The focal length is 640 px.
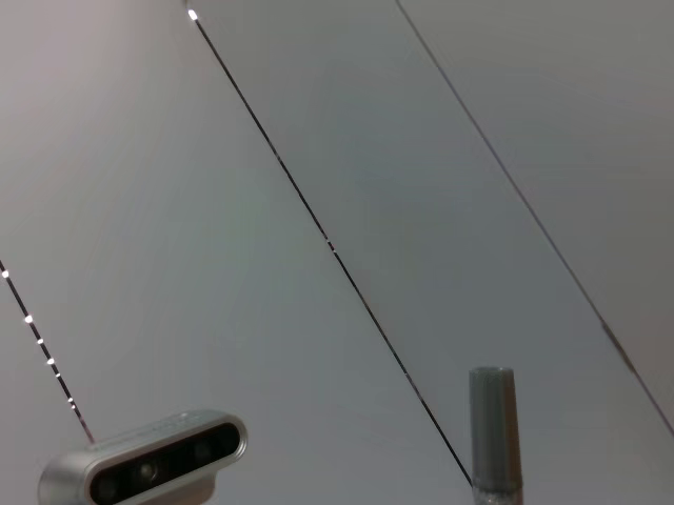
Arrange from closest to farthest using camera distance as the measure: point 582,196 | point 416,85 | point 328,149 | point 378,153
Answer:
point 582,196
point 416,85
point 378,153
point 328,149

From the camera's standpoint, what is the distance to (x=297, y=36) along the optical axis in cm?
78.4

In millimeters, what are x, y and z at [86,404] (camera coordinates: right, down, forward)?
(-314, 184, 785)

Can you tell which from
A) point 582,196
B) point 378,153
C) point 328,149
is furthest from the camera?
point 328,149

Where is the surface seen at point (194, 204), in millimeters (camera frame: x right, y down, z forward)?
(-212, -70, 903)

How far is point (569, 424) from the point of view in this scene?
66.1cm

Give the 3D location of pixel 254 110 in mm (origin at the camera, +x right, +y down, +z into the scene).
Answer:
(-136, -218, 970)

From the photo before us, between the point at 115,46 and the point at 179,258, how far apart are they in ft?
1.114

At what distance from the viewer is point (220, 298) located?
87.1 cm

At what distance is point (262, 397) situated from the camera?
0.845m

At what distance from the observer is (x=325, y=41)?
73.8cm

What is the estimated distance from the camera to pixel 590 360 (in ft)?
1.951

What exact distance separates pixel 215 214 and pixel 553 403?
513 millimetres

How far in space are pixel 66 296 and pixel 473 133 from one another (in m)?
0.546

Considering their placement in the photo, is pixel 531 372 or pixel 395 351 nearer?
pixel 531 372

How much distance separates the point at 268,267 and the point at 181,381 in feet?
0.638

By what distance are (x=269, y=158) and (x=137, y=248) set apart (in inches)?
9.39

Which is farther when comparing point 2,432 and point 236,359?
point 236,359

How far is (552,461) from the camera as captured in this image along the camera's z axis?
0.714 m

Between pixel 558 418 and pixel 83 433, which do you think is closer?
pixel 558 418

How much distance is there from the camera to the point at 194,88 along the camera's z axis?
96.5cm

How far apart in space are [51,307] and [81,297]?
0.122ft

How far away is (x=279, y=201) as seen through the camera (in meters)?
0.945
